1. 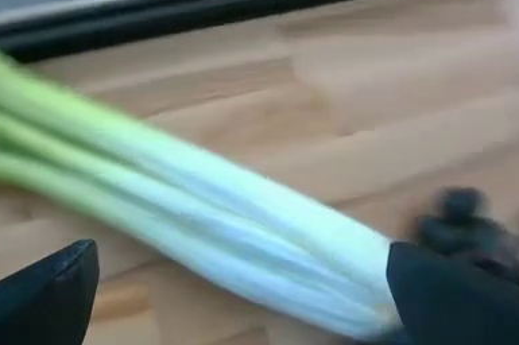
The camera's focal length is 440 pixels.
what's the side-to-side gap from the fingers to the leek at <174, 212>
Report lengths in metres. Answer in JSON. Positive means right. {"right_m": -0.026}
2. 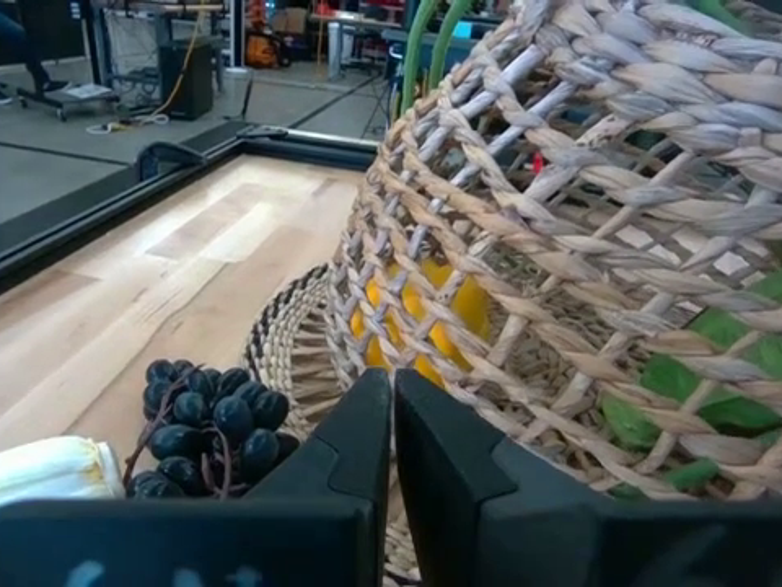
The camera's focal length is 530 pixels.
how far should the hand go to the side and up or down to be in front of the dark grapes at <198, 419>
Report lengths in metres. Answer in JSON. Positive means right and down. {"right_m": -0.060, "down_m": 0.045}
